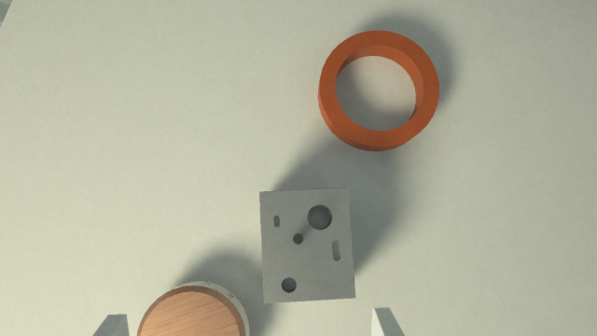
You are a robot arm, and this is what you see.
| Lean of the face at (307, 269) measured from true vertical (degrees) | 90 |
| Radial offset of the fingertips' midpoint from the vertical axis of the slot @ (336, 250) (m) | 0.05 |
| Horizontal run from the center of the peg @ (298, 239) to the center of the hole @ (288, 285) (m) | 0.03 |
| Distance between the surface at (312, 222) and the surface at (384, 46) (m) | 0.17 |
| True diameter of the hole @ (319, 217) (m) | 0.02 |
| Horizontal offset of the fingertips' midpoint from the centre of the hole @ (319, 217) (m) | 0.05 |
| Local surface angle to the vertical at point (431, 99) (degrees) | 90 |
